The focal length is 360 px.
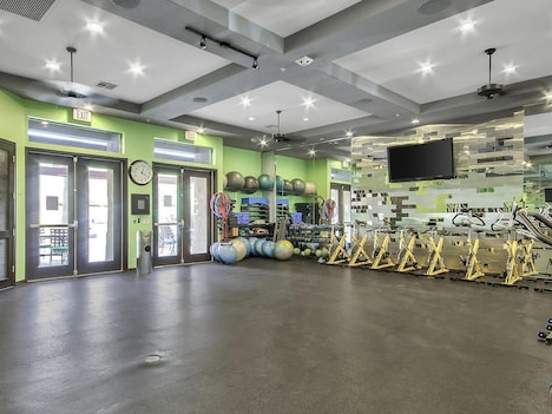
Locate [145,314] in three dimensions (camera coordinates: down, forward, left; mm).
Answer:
(1369, 4473, 1668)

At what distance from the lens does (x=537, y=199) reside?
753cm

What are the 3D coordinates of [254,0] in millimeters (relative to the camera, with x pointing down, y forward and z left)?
(-2324, 4004, 253)

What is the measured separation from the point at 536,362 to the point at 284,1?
4.33 m

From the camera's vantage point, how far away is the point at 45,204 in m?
6.95

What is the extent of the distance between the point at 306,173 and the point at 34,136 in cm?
821

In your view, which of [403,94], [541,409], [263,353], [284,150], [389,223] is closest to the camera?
[541,409]

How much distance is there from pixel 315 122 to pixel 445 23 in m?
4.80

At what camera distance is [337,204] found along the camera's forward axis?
12.5m

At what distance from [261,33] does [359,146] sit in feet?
18.5

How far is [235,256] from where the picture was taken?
9.15m

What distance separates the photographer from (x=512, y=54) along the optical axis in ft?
17.5

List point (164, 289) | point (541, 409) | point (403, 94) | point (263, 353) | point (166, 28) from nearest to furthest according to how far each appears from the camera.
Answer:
point (541, 409) → point (263, 353) → point (166, 28) → point (164, 289) → point (403, 94)

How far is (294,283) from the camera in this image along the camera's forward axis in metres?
6.61

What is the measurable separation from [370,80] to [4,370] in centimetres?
644

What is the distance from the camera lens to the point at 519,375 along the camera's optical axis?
9.52ft

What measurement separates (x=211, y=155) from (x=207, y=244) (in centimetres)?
247

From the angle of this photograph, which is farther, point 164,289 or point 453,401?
point 164,289

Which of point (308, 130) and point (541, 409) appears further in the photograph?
point (308, 130)

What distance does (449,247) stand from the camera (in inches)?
322

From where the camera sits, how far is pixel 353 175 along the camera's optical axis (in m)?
9.73

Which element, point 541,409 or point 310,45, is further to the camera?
point 310,45

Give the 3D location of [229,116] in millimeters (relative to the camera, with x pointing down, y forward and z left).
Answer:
(-2170, 8474, 1127)
